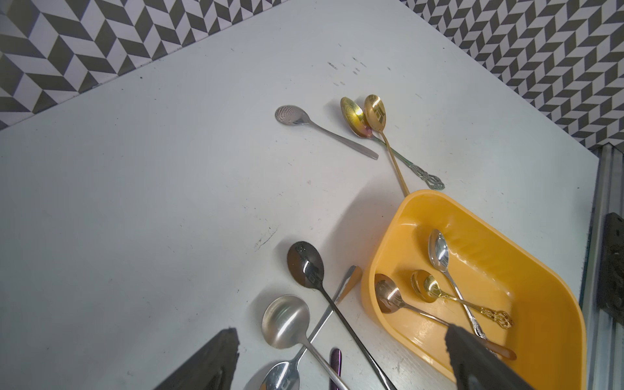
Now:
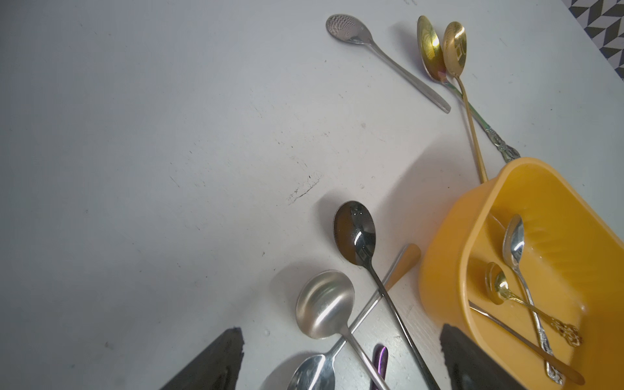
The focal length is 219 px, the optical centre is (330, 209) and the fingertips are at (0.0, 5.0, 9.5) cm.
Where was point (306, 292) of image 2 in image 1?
[267, 313]
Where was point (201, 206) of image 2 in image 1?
[190, 263]
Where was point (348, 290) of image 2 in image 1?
[301, 307]
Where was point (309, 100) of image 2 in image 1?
[266, 172]
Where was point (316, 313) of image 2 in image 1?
[276, 328]
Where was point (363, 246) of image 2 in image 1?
[312, 273]
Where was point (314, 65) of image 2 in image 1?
[268, 146]
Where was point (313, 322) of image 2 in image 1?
[275, 336]
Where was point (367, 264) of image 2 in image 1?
[317, 286]
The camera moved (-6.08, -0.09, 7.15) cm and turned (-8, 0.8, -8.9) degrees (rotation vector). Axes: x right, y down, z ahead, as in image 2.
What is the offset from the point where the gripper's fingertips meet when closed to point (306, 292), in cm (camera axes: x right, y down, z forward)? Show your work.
In image 1: (267, 313)
Lens distortion: small
Without the rotation = (267, 313) rotated by (8, -0.8, 8.9) degrees = (255, 268)
Disparity in x = 255 - 306 = -51 px
Pixels from centre = 255 - 330 = -75 px
Depth = (focal length × move right - pixels from centre × move ahead) / disparity = (219 × (-6.08) - (-75) × 7.15) / (-51) = (-1331.52 - (-536.25)) / (-51) = -795.27 / (-51) = 15.6 cm
Right of the camera ≈ -1.8 cm
Down from the camera ≈ 5.5 cm
Offset = (right, down, depth) - fingertips = (-1.8, 5.5, 15.6) - (0.0, 5.0, 9.5) = (-1.8, 0.5, 6.1) cm
Between the fingers? no
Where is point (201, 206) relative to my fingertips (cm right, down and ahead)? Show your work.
In image 1: (190, 263)
Lens distortion: small
Without the rotation = (190, 263) rotated by (8, -0.8, 8.9) degrees = (184, 210)
Disparity in x = 184 - 201 = -17 px
Pixels from centre = 184 - 330 = -146 px
Depth = (focal length × move right - pixels from centre × move ahead) / disparity = (219 × (-6.08) - (-146) × 7.15) / (-17) = (-1331.52 - (-1043.9)) / (-17) = -287.62 / (-17) = 16.9 cm
Right of the camera = (x - centre x) × depth / focal length = (201 - 330) × 16.9 / 219 = -10.0 cm
Down from the camera = (y - centre y) × depth / focal length = (206 - 209) × 16.9 / 219 = -0.2 cm
Offset = (right, down, depth) - fingertips = (-10.0, -0.2, 16.9) - (0.0, 5.0, 9.5) = (-10.0, -5.2, 7.4) cm
Between the fingers? no
